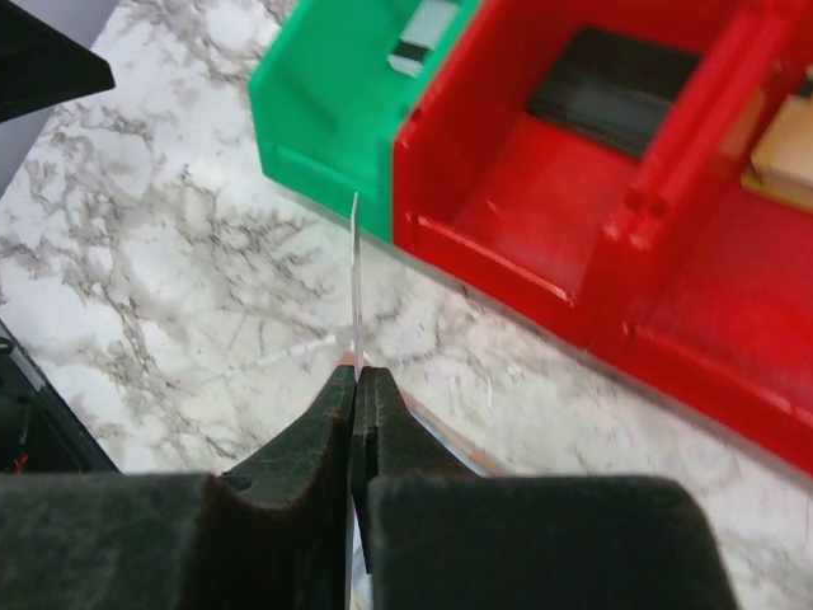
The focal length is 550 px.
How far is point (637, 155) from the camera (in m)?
0.29
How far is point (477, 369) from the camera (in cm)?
30.4
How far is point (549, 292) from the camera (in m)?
0.25
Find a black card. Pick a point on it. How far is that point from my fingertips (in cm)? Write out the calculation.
Where the fingertips would meet: at (362, 376), depth ≈ 14.9 cm
Black card: at (621, 89), depth ≈ 29.7 cm
Forward = object depth - fingertip depth = 29.7 - 14.9 = 14.8 cm
Right of the fingertips ≈ 13.4 cm
Down from the fingertips ≈ -13.7 cm
Straight-line distance = sqrt(forward^2 + right^2 + down^2) = sqrt(14.8^2 + 13.4^2 + (-13.7)^2) = 24.2 cm
